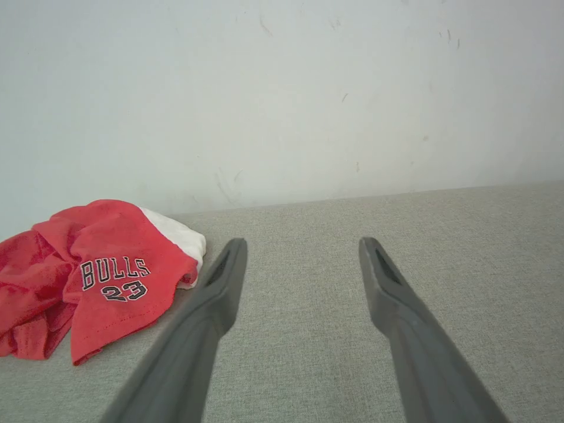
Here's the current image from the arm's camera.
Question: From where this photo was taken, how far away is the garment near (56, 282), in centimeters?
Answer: roughly 28.7 cm

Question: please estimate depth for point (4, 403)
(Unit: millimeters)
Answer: roughly 223 mm

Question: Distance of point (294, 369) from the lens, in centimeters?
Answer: roughly 21.2 cm

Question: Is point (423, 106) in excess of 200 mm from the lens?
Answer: yes

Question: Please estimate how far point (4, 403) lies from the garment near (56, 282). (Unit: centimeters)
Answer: roughly 10.2 cm

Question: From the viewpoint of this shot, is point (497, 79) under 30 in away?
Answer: yes

